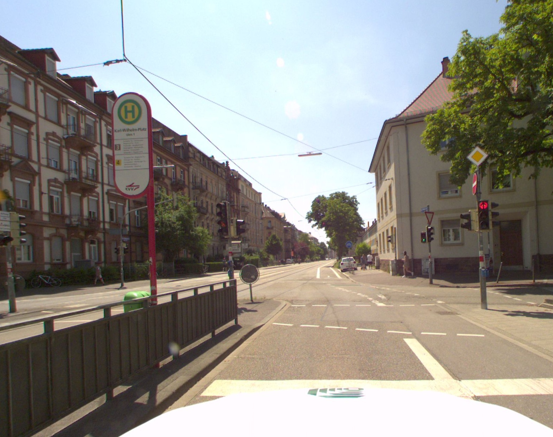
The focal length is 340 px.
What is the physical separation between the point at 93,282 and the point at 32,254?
4.30 metres

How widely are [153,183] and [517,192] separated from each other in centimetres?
2076

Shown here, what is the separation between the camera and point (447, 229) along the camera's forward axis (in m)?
20.8

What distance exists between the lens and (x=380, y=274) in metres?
25.3

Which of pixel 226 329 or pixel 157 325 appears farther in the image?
pixel 226 329

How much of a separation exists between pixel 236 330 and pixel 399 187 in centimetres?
1855

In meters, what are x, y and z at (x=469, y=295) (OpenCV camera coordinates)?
(7.01, 2.71, 11.33)

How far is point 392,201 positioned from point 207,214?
38.4 metres

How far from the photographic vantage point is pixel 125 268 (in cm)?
3214

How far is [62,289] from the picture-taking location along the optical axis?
25.9 meters

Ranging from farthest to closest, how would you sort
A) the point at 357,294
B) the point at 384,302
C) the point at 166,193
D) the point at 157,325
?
the point at 166,193, the point at 357,294, the point at 384,302, the point at 157,325

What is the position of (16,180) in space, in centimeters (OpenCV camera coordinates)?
(-1746, -234, 2733)

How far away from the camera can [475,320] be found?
24.0 ft

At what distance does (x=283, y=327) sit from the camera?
7.62 metres

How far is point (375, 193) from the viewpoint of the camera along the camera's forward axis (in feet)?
114

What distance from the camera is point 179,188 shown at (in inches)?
2006

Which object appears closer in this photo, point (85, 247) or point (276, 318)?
point (276, 318)

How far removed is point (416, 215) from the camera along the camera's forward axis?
2177 cm

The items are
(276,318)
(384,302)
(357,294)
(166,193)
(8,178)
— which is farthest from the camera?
(166,193)

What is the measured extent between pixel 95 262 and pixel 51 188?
24.2 feet

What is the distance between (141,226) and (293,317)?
35.7 metres

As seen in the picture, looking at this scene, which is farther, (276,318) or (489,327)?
(276,318)

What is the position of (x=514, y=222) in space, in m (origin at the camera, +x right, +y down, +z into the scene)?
(14.52, 0.15, 19.03)
